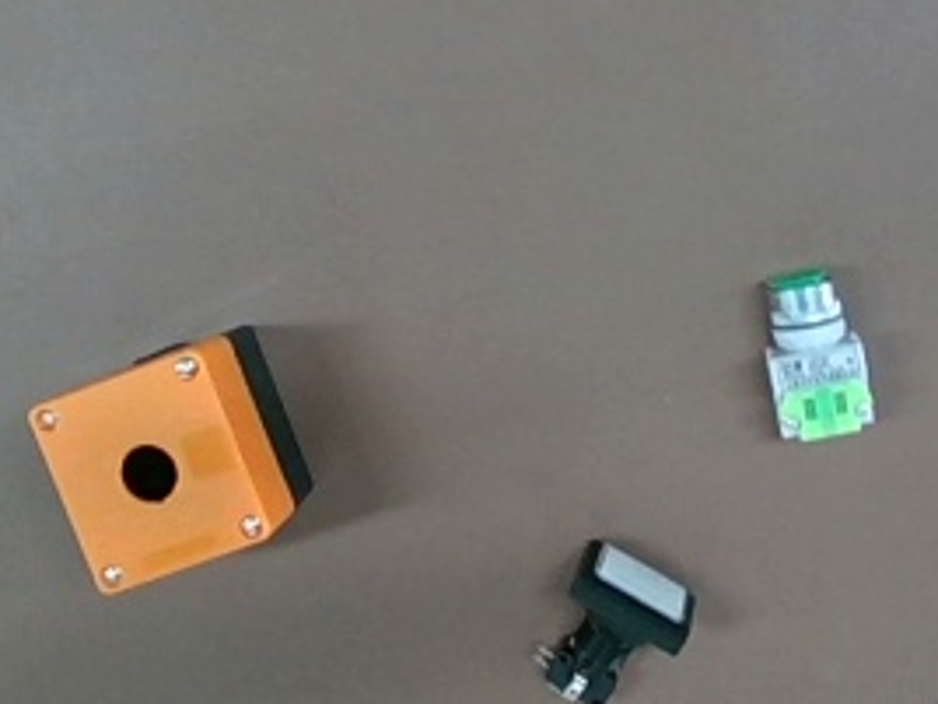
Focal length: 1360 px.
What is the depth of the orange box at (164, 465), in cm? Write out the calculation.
Real size ≈ 8.8 cm
Opposite edges: (65, 504), (286, 418)
Size in the image = √((286 − 65)² + (504 − 418)²) = 237 px
Distance = focal length × real size / size in the image = 1360 × 8.8 / 237 = 50.5 cm
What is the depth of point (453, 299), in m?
0.55
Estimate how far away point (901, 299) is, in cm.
54.8
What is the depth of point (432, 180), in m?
0.55
